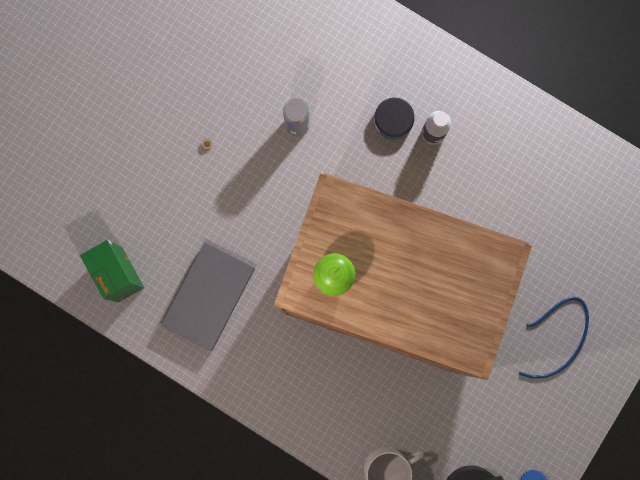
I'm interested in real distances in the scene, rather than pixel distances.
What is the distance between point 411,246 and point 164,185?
67.3 cm

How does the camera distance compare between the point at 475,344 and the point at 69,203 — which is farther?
the point at 69,203

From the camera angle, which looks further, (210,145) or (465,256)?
(210,145)

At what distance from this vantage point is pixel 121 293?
2.06m

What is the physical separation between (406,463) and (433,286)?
513 millimetres

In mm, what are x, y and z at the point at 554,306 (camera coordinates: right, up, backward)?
(493, -140, -2148)

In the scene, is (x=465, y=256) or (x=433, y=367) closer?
(x=465, y=256)

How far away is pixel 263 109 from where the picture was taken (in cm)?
219.7

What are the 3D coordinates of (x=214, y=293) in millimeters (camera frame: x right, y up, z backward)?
(-220, -111, -2129)

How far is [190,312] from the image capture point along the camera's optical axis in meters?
2.12

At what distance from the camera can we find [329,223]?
68.41 inches

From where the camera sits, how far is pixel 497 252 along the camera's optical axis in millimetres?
1733

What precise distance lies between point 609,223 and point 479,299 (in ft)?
1.91

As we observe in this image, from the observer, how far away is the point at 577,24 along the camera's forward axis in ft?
10.35

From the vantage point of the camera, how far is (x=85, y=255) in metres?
2.01

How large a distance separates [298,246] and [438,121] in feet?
1.61

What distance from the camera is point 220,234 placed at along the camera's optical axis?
85.40 inches
